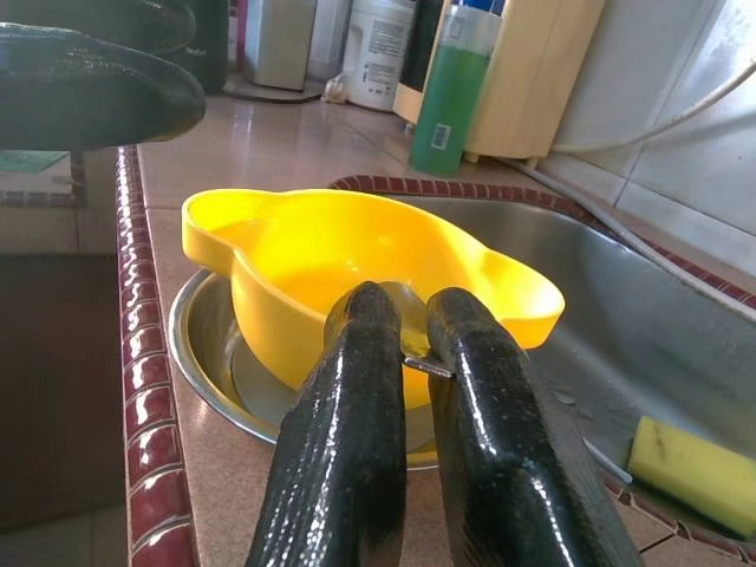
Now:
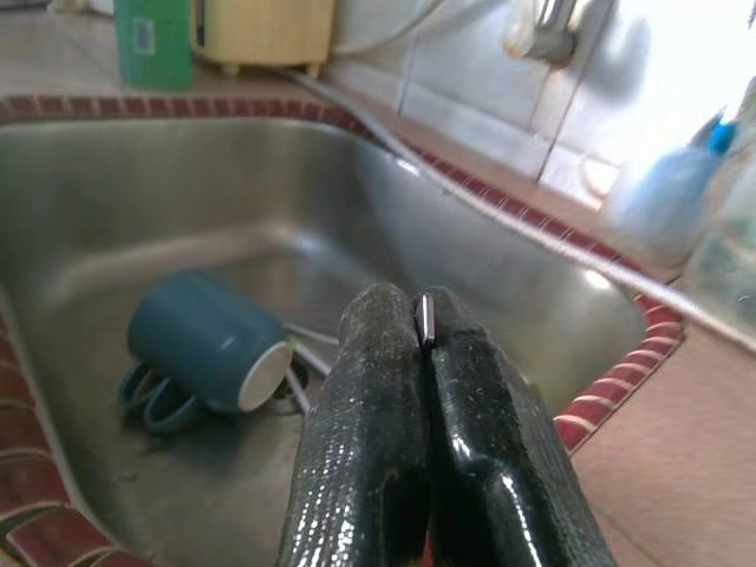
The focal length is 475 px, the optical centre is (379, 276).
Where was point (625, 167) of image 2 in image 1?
out of view
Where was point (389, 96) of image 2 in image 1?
[605, 190]
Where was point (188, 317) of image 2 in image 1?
hidden
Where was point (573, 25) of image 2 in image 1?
out of view
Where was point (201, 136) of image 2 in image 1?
[463, 212]
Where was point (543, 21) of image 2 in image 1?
out of view
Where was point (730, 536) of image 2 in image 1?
out of view
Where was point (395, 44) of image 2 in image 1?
[619, 149]
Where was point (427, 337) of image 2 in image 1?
on the gripper
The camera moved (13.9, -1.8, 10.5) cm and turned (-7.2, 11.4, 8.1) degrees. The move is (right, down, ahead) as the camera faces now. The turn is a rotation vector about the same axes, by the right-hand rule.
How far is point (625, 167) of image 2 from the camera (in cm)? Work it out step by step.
Match in image 1: out of view, so can't triangulate
Depth by eye ≈ 33.6 cm
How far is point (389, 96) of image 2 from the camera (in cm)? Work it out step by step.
Match in image 1: (605, 190)
Lens distortion: small
Without the rotation = (605, 190) rotated by (7.2, -11.4, -8.1) degrees = (486, 111)
Shift in x = 486 - 389 = 97 px
Pixels from centre = 486 - 379 = 107 px
Depth = (focal length * move right - pixels from centre * move ahead) / shift = (475 * 13.9 - 107 * 10.5) / 97 = (6602.5 - 1123.5) / 97 = 5479 / 97 = 56.5 cm
